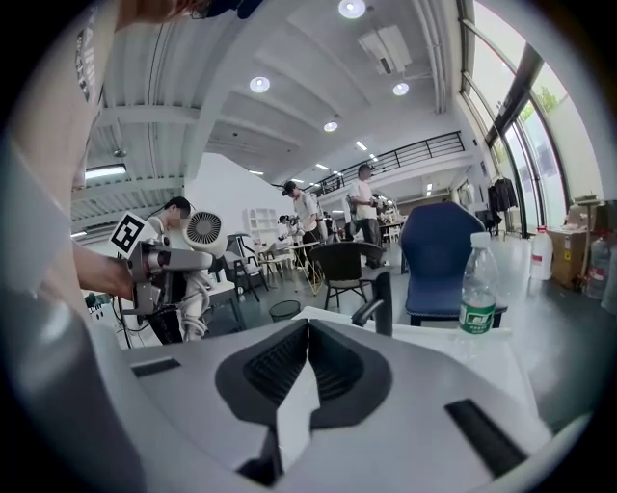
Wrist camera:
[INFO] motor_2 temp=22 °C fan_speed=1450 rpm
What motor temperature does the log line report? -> The log reports a motor temperature of 22 °C.
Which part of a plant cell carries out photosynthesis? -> The chloroplast
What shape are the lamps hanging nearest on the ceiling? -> They are round.
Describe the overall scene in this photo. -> This is a large, bright indoor space with a high white ceiling, round lamps and tall windows on the right. Several people are standing among chairs and tables in the background. A gripper with dark ribbed fingers fills the bottom of the view.
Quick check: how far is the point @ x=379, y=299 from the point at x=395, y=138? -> Estimated: 6.93 m.
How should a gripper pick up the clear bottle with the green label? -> Grip it gently around the middle and keep it upright, since the thin plastic can crumple if squeezed hard.
